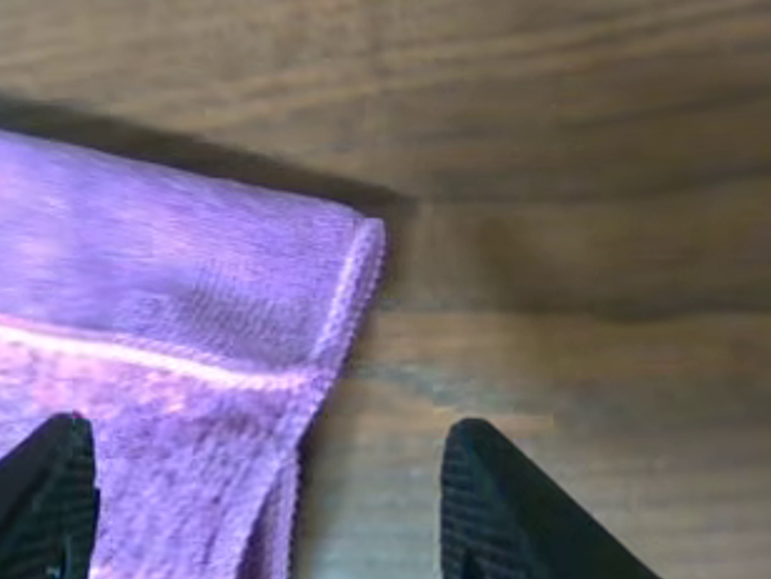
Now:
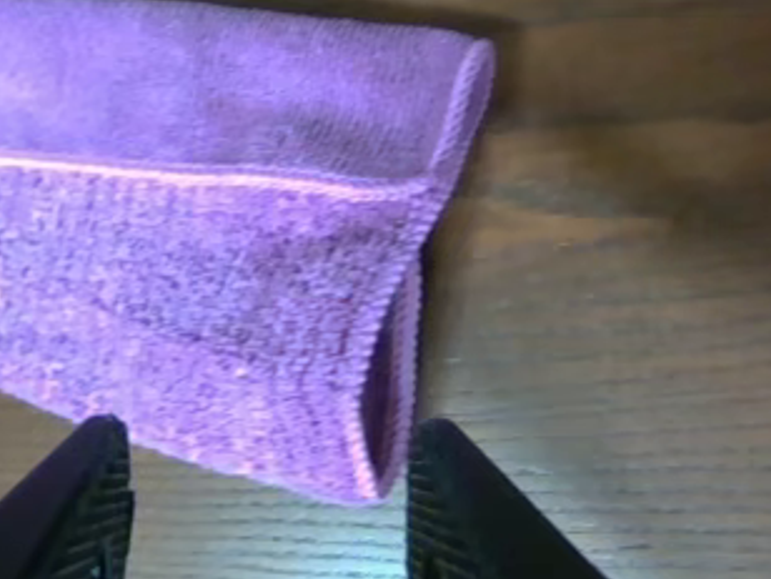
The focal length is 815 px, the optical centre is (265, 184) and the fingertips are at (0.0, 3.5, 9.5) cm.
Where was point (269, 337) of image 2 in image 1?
[130, 532]
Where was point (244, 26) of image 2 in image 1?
[128, 179]
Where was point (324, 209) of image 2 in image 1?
[198, 387]
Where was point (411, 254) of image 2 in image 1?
[288, 449]
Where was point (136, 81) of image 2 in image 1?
[7, 226]
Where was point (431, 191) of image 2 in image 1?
[313, 380]
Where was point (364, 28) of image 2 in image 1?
[252, 194]
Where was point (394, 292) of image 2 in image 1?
[268, 492]
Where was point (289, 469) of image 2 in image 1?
out of view
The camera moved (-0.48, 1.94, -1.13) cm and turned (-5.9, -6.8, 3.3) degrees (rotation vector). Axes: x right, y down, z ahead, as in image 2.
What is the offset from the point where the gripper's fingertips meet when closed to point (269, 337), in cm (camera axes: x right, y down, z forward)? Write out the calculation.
In image 1: (130, 532)
Lens distortion: small
Without the rotation = (130, 532) rotated by (5.9, 6.8, -3.3) degrees = (248, 437)
Shift in y = 437 - 337 = 100 px
Pixels from centre = 437 - 184 = 253 px
Depth = (focal length * move down - pixels from centre * move ahead) / shift = (815 * 1.94 - 253 * (-1.13)) / 100 = (1581.1 - (-285.89)) / 100 = 1866.99 / 100 = 18.7 cm
Right of the camera = (x - centre x) * depth / focal length = (269 - 265) * 18.7 / 815 = 0.1 cm
Down from the camera = (y - centre y) * depth / focal length = (337 - 184) * 18.7 / 815 = 3.5 cm
From the fingertips = (right, down, depth) - fingertips = (0.1, 3.5, 18.7) - (0.0, 3.5, 9.5) = (0.1, 0.0, 9.2) cm
Between the fingers? no
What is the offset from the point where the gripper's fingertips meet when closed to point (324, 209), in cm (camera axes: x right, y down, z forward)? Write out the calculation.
In image 1: (198, 387)
Lens distortion: small
Without the rotation = (198, 387) rotated by (5.9, 6.8, -3.3) degrees = (304, 300)
Shift in y = 300 - 209 = 91 px
Pixels from centre = 300 - 184 = 116 px
Depth = (focal length * move down - pixels from centre * move ahead) / shift = (815 * 1.94 - 116 * (-1.13)) / 91 = (1581.1 - (-131.08)) / 91 = 1712.18 / 91 = 18.8 cm
Right of the camera = (x - centre x) * depth / focal length = (324 - 265) * 18.8 / 815 = 1.4 cm
Down from the camera = (y - centre y) * depth / focal length = (209 - 184) * 18.8 / 815 = 0.6 cm
From the fingertips = (right, down, depth) - fingertips = (1.4, 0.6, 18.8) - (0.0, 3.5, 9.5) = (1.4, -2.9, 9.3) cm
Between the fingers? no
